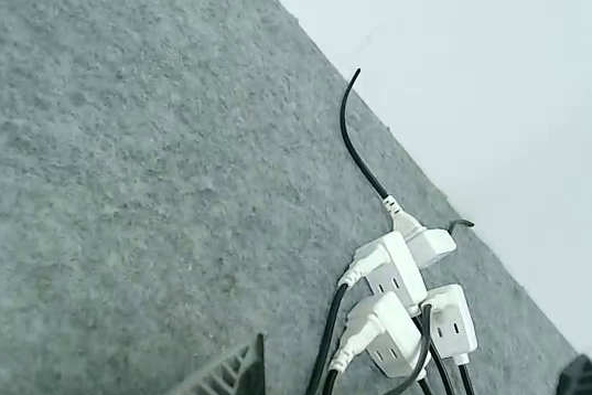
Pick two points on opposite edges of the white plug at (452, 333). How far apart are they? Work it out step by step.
True size: about 5.8 cm
Edges: (441, 287), (460, 364)
Size in pixels = sqrt((460 - 441)^2 + (364 - 287)^2) = 79 px
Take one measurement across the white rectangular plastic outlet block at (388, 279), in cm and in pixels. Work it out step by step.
True size: about 3.4 cm
Edges: (370, 289), (416, 266)
Size in pixels = sqrt((416 - 370)^2 + (289 - 266)^2) = 51 px
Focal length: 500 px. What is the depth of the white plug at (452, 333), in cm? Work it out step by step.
Depth = focal length * true size / size in pixels = 500 * 5.8 / 79 = 36.7 cm
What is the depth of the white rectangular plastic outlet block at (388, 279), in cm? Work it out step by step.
Depth = focal length * true size / size in pixels = 500 * 3.4 / 51 = 33.3 cm
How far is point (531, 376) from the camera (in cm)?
48.8
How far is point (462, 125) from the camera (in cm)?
45.5
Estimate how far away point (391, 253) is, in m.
0.318
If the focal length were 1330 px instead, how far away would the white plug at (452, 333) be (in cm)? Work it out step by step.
Depth = focal length * true size / size in pixels = 1330 * 5.8 / 79 = 97.6 cm
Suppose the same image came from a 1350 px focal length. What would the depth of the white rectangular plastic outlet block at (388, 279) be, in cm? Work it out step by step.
Depth = focal length * true size / size in pixels = 1350 * 3.4 / 51 = 90.0 cm
